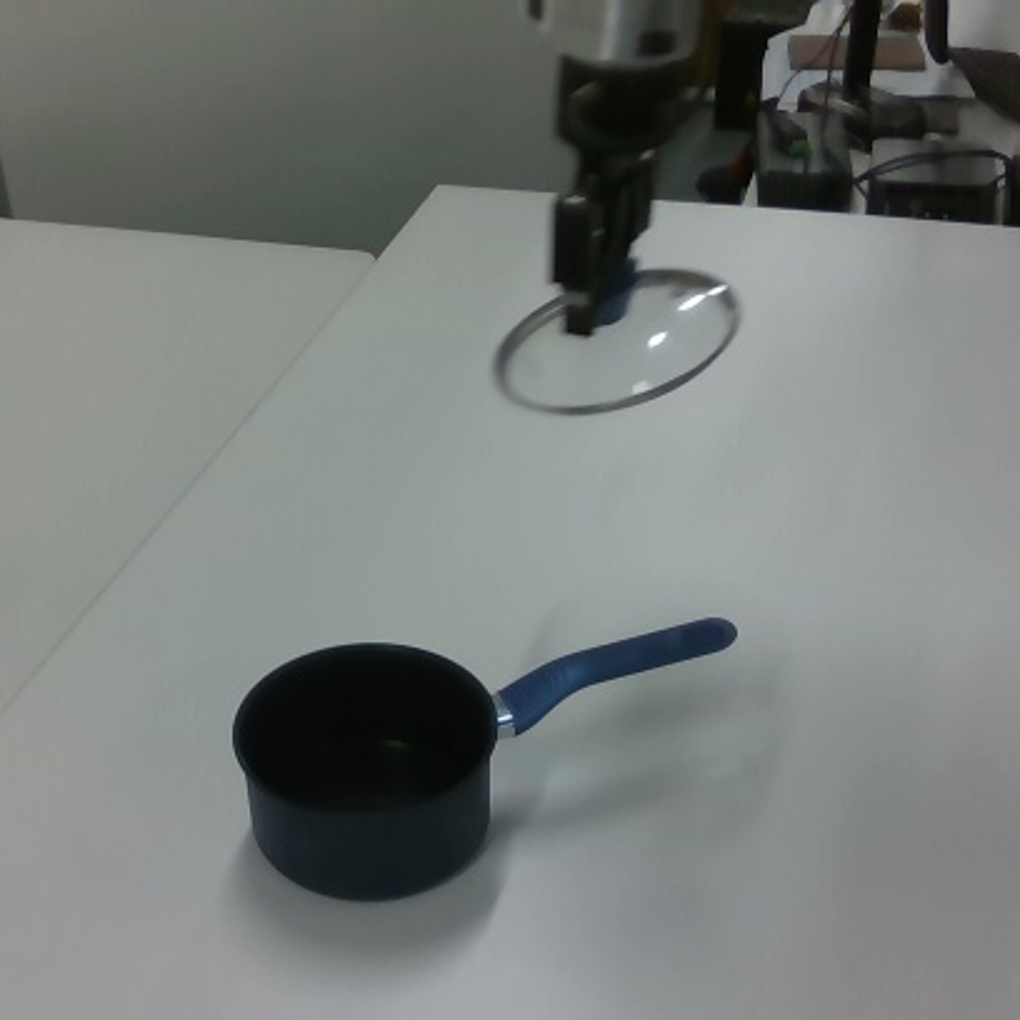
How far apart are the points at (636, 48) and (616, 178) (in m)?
0.086
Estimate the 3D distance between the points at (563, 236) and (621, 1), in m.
0.140
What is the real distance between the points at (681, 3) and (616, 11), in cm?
3.9
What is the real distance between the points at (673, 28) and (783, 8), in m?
0.105
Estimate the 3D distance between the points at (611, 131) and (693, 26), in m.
0.075
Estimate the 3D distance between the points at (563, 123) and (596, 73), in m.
0.035
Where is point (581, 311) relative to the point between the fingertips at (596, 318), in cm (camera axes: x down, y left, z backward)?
0.3, 1.7, 4.3
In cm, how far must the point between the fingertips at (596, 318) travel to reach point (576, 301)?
4.8
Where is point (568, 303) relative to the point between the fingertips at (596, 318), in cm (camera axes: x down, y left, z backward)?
-0.2, 2.5, 4.2
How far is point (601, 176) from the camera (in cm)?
94.9
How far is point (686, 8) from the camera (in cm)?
89.7
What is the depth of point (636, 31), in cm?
89.4
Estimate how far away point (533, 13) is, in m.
0.983
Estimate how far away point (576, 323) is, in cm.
100.7
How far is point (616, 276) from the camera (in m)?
1.050
